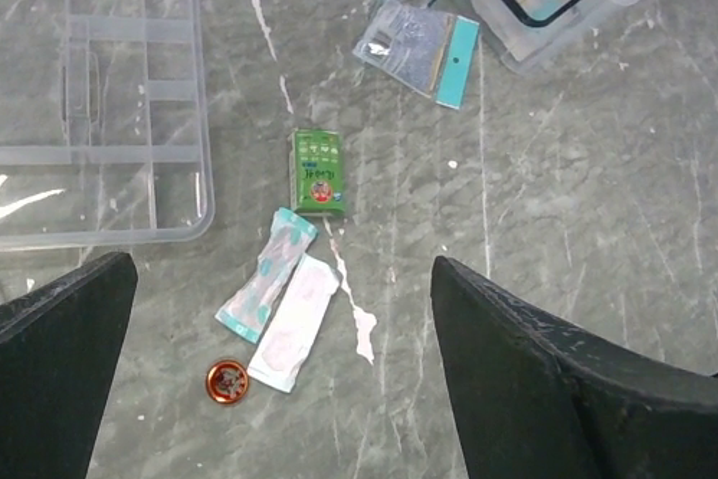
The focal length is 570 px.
**What's the distance to the small copper-coloured round cap at pixel (226, 379) from the camera position? (Unit: m) No need to be exact. Leave out the unit.**
0.34

**What does the green packet at pixel (315, 158) measure across? (Unit: m) No need to be exact. Leave out the unit.**
0.03

**What's the overall length of the green packet at pixel (315, 158)? (Unit: m) No need to be exact. Leave out the unit.**
0.06

